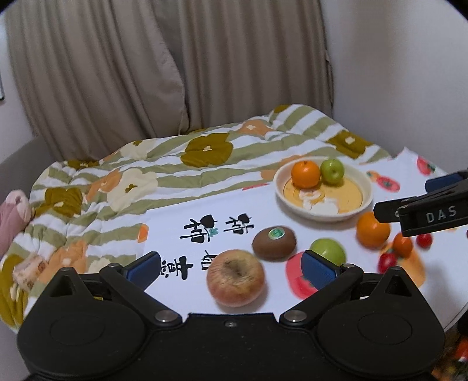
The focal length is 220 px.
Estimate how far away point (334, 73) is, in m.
1.19
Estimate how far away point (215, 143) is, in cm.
103.8
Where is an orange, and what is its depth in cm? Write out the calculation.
Position in the image: (304, 172)
Opposite edges: (304, 160), (307, 188)
Size in the image = sqrt((307 - 304)^2 + (188 - 160)^2) = 28 px
True size: about 5.5 cm
Distance = focal length * true size / size in the image = 220 * 5.5 / 28 = 43.2 cm
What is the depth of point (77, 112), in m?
1.12
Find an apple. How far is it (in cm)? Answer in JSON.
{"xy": [332, 168], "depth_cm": 40.3}
